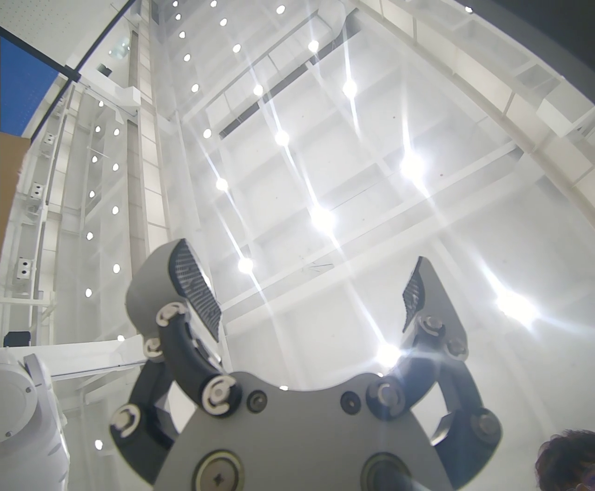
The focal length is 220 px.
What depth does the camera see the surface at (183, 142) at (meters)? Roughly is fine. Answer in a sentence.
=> The surface at (183, 142) lies at roughly 8.74 meters from the camera.
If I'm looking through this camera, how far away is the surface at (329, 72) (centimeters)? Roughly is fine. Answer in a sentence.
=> Along the camera's viewing axis, the surface at (329, 72) is 702 centimeters out.
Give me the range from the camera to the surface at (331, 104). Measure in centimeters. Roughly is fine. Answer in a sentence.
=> From the viewpoint of this photo, the surface at (331, 104) is 696 centimeters away.
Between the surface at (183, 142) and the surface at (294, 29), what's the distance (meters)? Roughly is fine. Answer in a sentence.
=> The actual distance between the surface at (183, 142) and the surface at (294, 29) is close to 5.81 meters.
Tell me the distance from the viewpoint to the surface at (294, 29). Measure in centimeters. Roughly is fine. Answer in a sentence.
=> The camera is separated from the surface at (294, 29) by 738 centimeters.
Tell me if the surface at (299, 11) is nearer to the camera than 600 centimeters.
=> no
